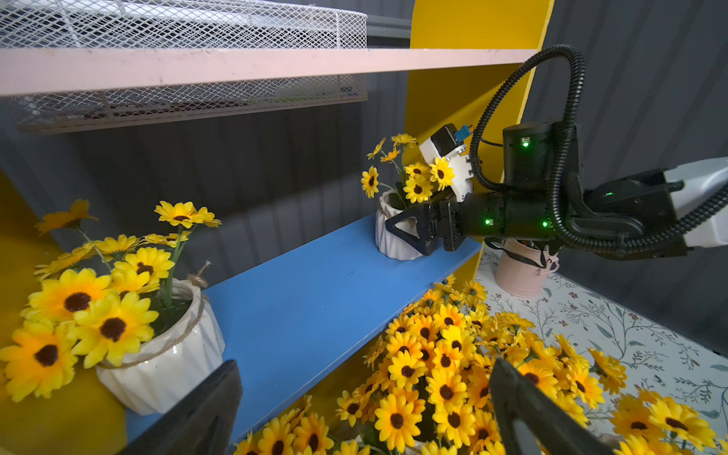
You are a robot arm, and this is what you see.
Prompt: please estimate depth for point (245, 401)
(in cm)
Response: about 24.3 centimetres

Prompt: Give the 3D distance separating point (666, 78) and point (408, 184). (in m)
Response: about 0.494 metres

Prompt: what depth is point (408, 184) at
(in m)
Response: about 0.330 metres

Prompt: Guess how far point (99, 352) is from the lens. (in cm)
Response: about 14.4 centimetres

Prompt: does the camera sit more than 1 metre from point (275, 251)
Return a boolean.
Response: false

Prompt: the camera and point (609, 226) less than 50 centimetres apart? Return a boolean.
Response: true

